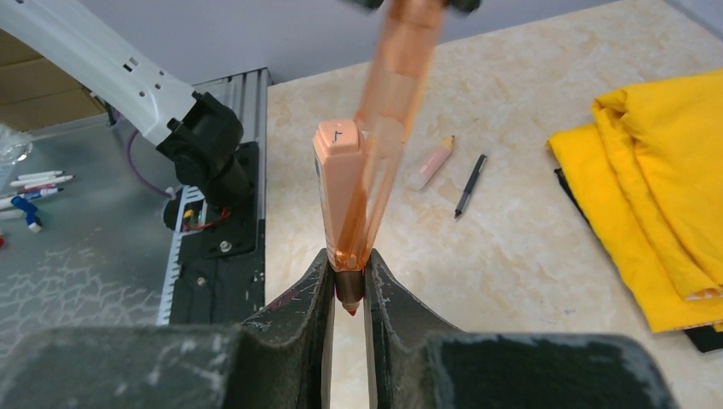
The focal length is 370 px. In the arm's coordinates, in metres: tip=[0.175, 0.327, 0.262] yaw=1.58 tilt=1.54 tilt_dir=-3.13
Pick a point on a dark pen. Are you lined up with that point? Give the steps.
Dark pen: at (482, 157)
Where the gripper would land if lowered straight down: (351, 257)
Gap right in the image ~ 0.134 m
Gap up in the image ~ 0.273 m
Image right, in the arm's axes = (cos(yaw), sin(yaw)) = (cos(1.58), sin(1.58)) = (-0.009, 1.000)
Image up, in the arm's axes = (-sin(yaw), cos(yaw)) = (-1.000, -0.009)
Move = gap right * image right + gap up * image up = 0.134 * (-0.009, 1.000) + 0.273 * (-1.000, -0.009) = (-0.274, 0.132) m
New position = tip + move = (0.175, 0.327) + (-0.274, 0.132) = (-0.099, 0.459) m
Distance to move = sqrt((-0.274)**2 + 0.132**2) = 0.304 m
Lined up (within 0.02 m)? 0.304 >= 0.02, so no
